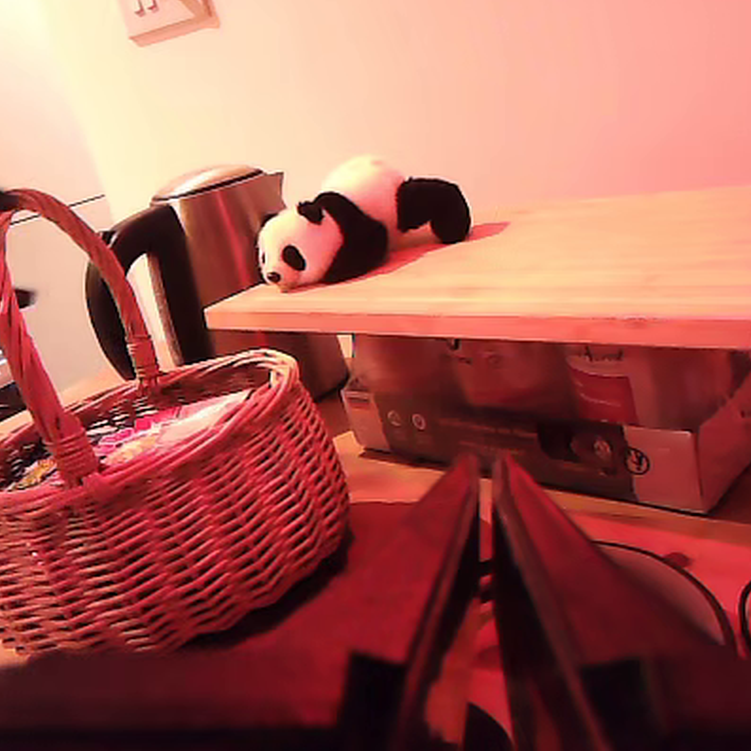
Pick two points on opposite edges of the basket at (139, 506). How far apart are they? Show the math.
Real span ≈ 21.2 cm
Edge pixels: (11, 433), (349, 501)
Apparent span = √((349 − 11)² + (501 − 433)²) = 345 px
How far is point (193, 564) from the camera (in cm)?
44.2
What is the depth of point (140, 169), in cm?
120.1
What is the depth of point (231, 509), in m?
0.46
